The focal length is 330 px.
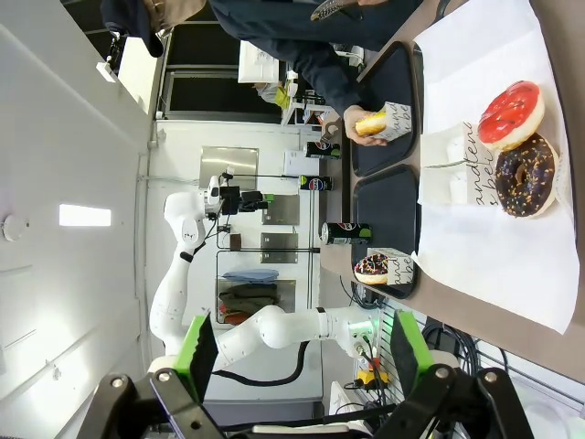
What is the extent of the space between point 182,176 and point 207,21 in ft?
7.089

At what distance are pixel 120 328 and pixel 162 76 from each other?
11.012 feet

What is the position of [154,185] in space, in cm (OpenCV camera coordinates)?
(-186.6, -55.1, 418.5)

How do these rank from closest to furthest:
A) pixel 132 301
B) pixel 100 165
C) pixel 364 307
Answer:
pixel 364 307
pixel 100 165
pixel 132 301

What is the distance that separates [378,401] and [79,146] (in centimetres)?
317.5

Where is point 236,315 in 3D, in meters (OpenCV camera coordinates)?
(-0.719, 1.124, 4.042)

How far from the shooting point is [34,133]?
6.514ft

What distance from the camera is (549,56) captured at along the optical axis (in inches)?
9.69

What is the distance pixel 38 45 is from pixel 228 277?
327.7cm

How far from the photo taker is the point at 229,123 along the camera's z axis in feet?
14.045

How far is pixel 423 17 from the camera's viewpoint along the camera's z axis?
50.8 centimetres

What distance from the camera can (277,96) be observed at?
2.960 metres

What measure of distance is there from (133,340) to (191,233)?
3463mm

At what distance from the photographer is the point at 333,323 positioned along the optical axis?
1.083 m

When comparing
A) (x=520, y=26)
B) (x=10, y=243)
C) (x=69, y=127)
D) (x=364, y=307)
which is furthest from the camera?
(x=69, y=127)

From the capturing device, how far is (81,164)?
2.700 meters

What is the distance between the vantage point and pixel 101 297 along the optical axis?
9.923 ft

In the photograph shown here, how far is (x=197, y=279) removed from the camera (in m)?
4.093

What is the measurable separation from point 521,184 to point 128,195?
4.100 meters

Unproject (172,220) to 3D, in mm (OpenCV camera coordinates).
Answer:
(-361, -16, 945)

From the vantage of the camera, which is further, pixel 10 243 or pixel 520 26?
pixel 10 243

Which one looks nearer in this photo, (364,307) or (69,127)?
(364,307)

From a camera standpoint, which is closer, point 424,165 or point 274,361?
point 424,165
